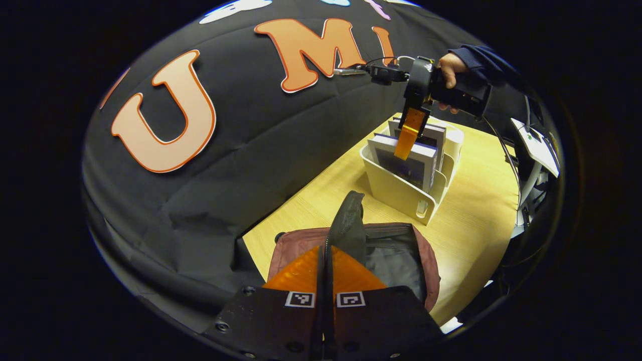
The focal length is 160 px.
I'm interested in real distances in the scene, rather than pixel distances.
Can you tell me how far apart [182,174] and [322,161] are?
19.34 inches

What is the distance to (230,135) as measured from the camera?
33.5 cm

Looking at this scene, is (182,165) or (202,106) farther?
(182,165)

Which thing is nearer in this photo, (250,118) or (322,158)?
(250,118)

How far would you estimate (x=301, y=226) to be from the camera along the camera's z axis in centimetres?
52.9

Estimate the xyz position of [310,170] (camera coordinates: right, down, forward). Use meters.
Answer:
(-0.035, -0.055, 0.602)

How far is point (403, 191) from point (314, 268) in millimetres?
339

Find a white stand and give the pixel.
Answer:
(534, 145)

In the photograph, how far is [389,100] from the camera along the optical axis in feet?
2.180

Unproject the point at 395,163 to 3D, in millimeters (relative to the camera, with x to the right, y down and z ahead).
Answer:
(182, -54, 349)

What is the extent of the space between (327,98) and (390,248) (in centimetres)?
51.4

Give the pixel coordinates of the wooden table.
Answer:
(476, 200)

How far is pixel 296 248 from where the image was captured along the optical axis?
1.146 ft

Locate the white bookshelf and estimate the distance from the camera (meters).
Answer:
[401, 193], 0.371 meters

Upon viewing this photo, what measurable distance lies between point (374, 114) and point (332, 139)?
0.282m

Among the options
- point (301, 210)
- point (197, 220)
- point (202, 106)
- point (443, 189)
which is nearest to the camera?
point (202, 106)

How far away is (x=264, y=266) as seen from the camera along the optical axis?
1.496 feet

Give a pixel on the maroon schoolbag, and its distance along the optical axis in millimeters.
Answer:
(401, 240), 324 millimeters

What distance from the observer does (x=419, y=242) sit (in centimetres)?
28.2

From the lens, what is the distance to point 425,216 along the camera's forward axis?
1.141 feet

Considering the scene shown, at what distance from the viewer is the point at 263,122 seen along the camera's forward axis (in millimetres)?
368
